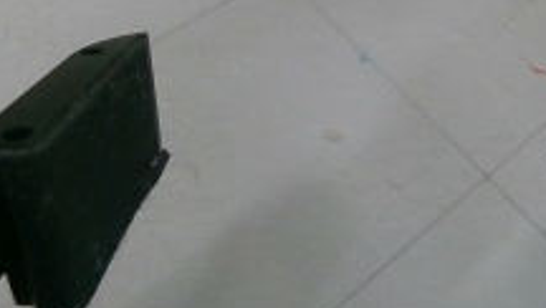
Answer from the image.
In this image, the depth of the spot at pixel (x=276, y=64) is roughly 16.2 centimeters.
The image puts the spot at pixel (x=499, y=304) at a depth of 13.2 centimeters.
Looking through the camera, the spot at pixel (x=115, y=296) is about 13.6 centimeters away.
